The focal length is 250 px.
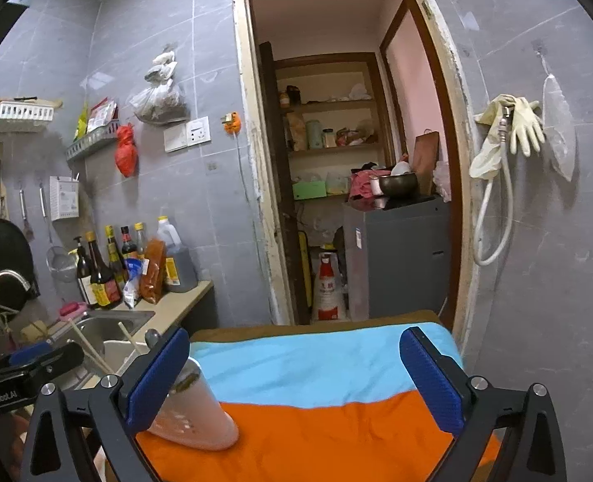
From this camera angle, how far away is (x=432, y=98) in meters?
1.061

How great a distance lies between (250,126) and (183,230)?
40.6 centimetres

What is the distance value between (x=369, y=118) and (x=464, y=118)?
140.3 centimetres

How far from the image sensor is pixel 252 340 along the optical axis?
0.434 meters

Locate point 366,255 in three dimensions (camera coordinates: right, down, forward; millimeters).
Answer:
(325, 65, 1142)

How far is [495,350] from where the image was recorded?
70.5cm

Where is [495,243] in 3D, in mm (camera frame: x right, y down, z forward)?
(718, -2, 710)

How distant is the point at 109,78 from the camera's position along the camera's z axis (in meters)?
0.670

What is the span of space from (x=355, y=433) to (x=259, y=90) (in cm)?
88.7

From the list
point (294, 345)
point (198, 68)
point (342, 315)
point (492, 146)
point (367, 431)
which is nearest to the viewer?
point (367, 431)

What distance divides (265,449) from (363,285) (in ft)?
3.692

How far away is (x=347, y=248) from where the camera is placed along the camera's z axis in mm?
1550

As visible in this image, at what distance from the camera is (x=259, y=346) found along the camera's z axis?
0.409 m

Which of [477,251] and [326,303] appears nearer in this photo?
[477,251]

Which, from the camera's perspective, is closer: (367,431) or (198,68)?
(367,431)

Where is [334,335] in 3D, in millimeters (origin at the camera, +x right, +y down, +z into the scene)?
(65, 162, 411)

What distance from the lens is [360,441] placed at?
22.3 cm

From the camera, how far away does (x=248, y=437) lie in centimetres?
24.6

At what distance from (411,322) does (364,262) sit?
80.1 cm

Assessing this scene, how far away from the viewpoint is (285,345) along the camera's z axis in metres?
0.405

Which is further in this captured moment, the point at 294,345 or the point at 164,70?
the point at 164,70

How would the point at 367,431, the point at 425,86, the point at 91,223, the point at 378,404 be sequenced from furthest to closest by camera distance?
the point at 425,86, the point at 91,223, the point at 378,404, the point at 367,431

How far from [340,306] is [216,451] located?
1644 millimetres
